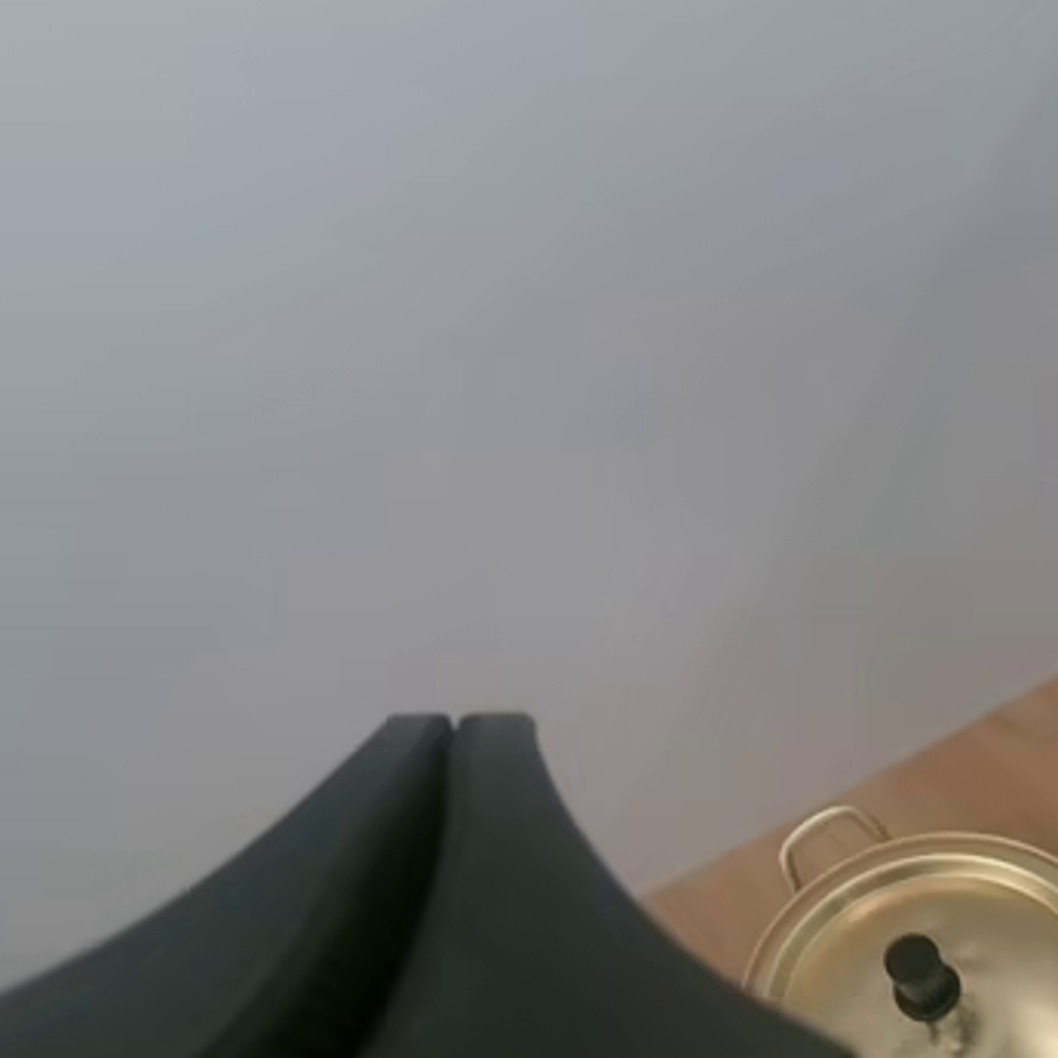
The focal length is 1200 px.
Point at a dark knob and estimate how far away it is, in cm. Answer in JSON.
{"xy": [927, 982], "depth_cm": 47.0}
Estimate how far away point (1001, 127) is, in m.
0.55
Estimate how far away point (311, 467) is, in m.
0.54
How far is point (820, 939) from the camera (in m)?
0.54
